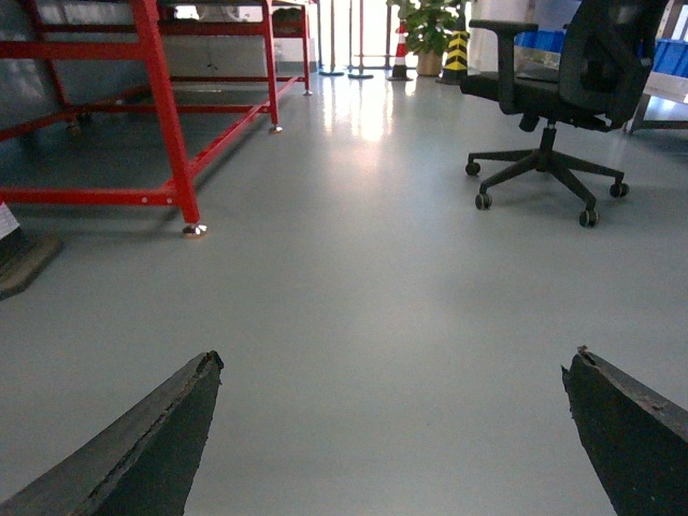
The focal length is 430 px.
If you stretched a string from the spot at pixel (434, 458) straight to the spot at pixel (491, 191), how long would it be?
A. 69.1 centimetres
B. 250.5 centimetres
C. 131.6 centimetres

C.

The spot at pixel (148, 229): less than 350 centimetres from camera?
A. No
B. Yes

B.

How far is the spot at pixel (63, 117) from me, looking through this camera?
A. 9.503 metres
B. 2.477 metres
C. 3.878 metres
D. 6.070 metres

B.

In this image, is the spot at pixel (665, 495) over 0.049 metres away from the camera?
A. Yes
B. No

A.

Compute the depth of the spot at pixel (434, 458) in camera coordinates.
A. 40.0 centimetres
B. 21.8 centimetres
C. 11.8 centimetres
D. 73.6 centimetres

D.

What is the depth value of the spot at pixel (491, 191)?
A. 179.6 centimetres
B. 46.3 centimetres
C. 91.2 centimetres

A.

